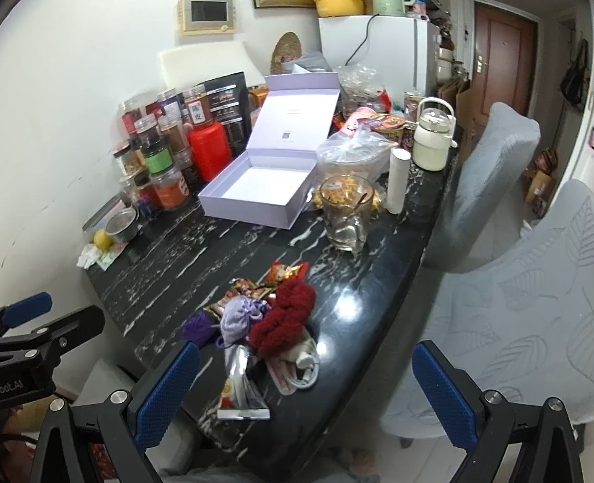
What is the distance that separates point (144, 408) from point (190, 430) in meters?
0.634

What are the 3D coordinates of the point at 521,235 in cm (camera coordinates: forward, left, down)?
(125.0, -149.6, -8.7)

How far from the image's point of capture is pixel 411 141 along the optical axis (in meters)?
0.632

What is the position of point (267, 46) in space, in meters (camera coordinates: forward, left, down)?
(0.851, 0.129, -0.819)

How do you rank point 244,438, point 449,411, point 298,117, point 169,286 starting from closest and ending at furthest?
point 449,411 < point 244,438 < point 169,286 < point 298,117

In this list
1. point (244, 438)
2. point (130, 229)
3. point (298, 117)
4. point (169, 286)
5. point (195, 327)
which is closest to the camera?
point (244, 438)

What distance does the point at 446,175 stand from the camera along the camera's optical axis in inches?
23.56

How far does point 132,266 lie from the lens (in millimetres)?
500

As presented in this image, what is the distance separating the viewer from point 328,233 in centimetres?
44.2

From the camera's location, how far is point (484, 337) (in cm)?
35.9

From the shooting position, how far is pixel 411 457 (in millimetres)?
651

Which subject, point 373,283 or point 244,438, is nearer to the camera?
point 244,438

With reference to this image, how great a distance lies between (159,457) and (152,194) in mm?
684

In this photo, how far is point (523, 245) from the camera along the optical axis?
39.3 centimetres

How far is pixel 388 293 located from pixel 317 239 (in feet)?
0.549

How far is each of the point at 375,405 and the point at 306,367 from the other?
30.3 centimetres

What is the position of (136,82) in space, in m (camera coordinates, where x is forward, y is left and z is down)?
(0.541, 0.467, -0.475)

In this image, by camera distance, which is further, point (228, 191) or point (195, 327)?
point (228, 191)

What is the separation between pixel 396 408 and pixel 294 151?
2.123ft

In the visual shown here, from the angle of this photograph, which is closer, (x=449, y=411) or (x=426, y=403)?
(x=449, y=411)

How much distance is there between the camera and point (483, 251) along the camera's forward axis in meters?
1.295

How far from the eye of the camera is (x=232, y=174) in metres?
0.643

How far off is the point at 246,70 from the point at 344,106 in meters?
0.372
